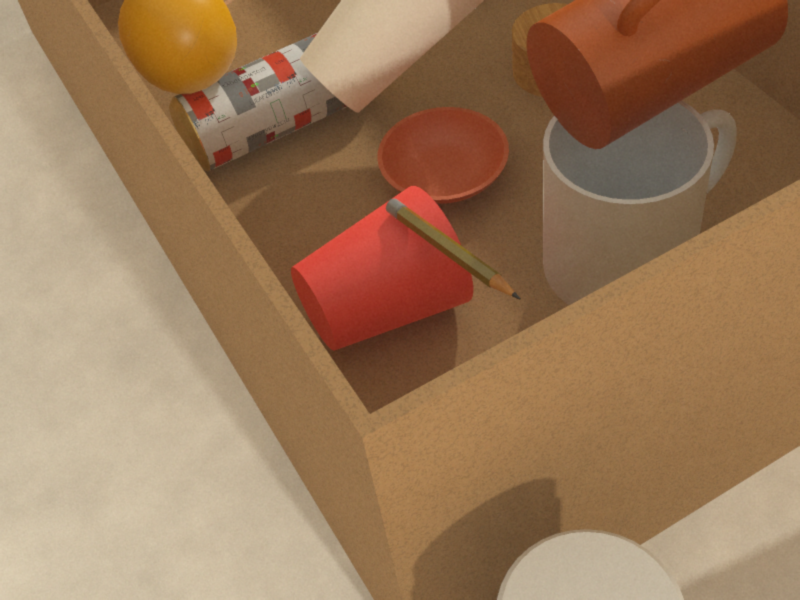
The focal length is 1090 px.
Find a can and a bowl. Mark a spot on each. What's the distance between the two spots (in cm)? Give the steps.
Can: pixel (252, 107), depth ≈ 70.3 cm
Bowl: pixel (444, 153), depth ≈ 71.5 cm
Gap across the image ≈ 12.7 cm
Depth gap = 71.5 − 70.3 = 1.2 cm
Distance = √(gap across the image² + depth gap²) = √(12.7² + 1.2²) = 12.8 cm
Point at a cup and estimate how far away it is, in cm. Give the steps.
Pixel: (380, 275)
Edge pixels: (346, 230), (407, 323)
Size in the image = √((407 − 346)² + (323 − 230)²) = 111 px
Real size ≈ 6.1 cm
Distance = focal length × real size / size in the image = 1090 × 6.1 / 111 = 59.9 cm
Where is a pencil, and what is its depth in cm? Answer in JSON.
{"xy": [449, 247], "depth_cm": 55.4}
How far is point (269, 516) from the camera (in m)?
0.57
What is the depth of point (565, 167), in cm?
62.8
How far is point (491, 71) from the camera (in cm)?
76.6
